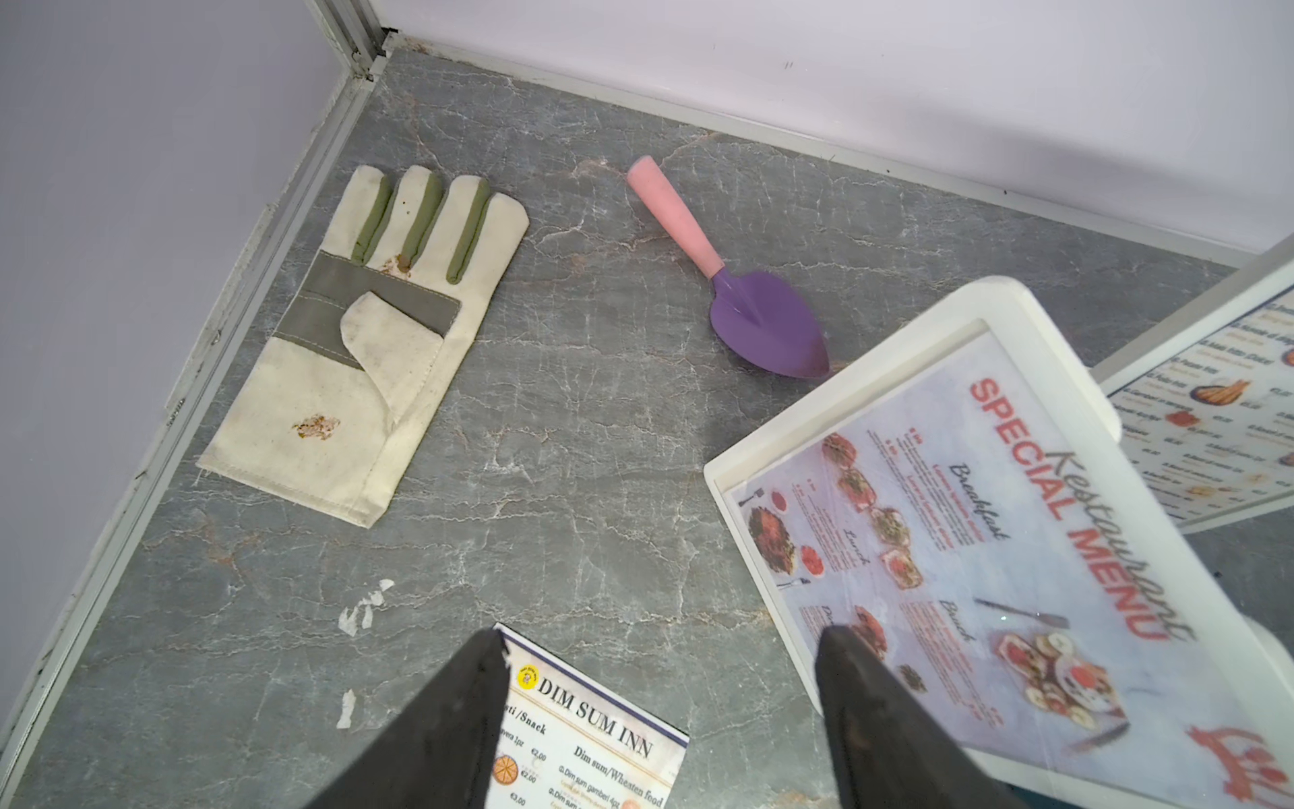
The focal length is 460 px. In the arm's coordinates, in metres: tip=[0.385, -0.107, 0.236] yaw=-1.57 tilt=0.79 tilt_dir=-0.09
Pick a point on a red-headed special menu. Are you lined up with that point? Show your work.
Red-headed special menu: pixel (932, 529)
Going straight down, the gripper lands at: (623, 590)
Offset right in the picture: about 0.129 m
Offset up in the picture: about 0.030 m
Picture right, in the arm's axes = (cos(yaw), sin(yaw)) = (cos(-1.57), sin(-1.57)) = (0.001, -1.000)
Picture up, in the arm's axes = (-sin(yaw), cos(yaw)) = (1.000, 0.001)
Move = offset right * picture right + offset up * picture up = 0.129 * (0.001, -1.000) + 0.030 * (1.000, 0.001) = (0.030, -0.129) m
New position = tip + move = (0.385, -0.107) + (0.030, -0.129) = (0.415, -0.236) m
Distance to move = sqrt(0.030^2 + (-0.129)^2) = 0.132 m
Lined up (within 0.02 m)? 0.132 >= 0.02, so no
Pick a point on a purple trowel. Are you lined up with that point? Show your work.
Purple trowel: pixel (761, 318)
Going straight down, the gripper lands at: (623, 590)
Offset right in the picture: about 0.105 m
Offset up in the picture: about 0.187 m
Picture right, in the arm's axes = (cos(yaw), sin(yaw)) = (cos(-1.57), sin(-1.57)) = (0.001, -1.000)
Picture up, in the arm's axes = (-sin(yaw), cos(yaw)) = (1.000, 0.001)
Move = offset right * picture right + offset up * picture up = 0.105 * (0.001, -1.000) + 0.187 * (1.000, 0.001) = (0.187, -0.105) m
New position = tip + move = (0.385, -0.107) + (0.187, -0.105) = (0.572, -0.212) m
Distance to move = sqrt(0.187^2 + (-0.105)^2) = 0.214 m
Lined up (within 0.02 m)? 0.214 >= 0.02, so no
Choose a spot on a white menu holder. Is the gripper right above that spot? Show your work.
White menu holder: pixel (995, 307)
Going straight down, the gripper lands at: (623, 590)
Offset right in the picture: about 0.122 m
Offset up in the picture: about 0.096 m
Picture right, in the arm's axes = (cos(yaw), sin(yaw)) = (cos(-1.57), sin(-1.57)) = (0.001, -1.000)
Picture up, in the arm's axes = (-sin(yaw), cos(yaw)) = (1.000, 0.001)
Move = offset right * picture right + offset up * picture up = 0.122 * (0.001, -1.000) + 0.096 * (1.000, 0.001) = (0.096, -0.122) m
New position = tip + move = (0.385, -0.107) + (0.096, -0.122) = (0.481, -0.229) m
Distance to move = sqrt(0.096^2 + (-0.122)^2) = 0.155 m
Lined up (within 0.02 m)? 0.155 >= 0.02, so no
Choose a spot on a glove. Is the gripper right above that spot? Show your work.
Glove: pixel (325, 423)
Going straight down, the gripper lands at: (623, 590)
Offset right in the picture: about -0.212 m
Offset up in the picture: about 0.104 m
Picture right, in the arm's axes = (cos(yaw), sin(yaw)) = (cos(-1.57), sin(-1.57)) = (0.001, -1.000)
Picture up, in the arm's axes = (-sin(yaw), cos(yaw)) = (1.000, 0.001)
Move = offset right * picture right + offset up * picture up = -0.212 * (0.001, -1.000) + 0.104 * (1.000, 0.001) = (0.104, 0.212) m
New position = tip + move = (0.385, -0.107) + (0.104, 0.212) = (0.489, 0.105) m
Distance to move = sqrt(0.104^2 + 0.212^2) = 0.236 m
Lined up (within 0.02 m)? 0.236 >= 0.02, so no
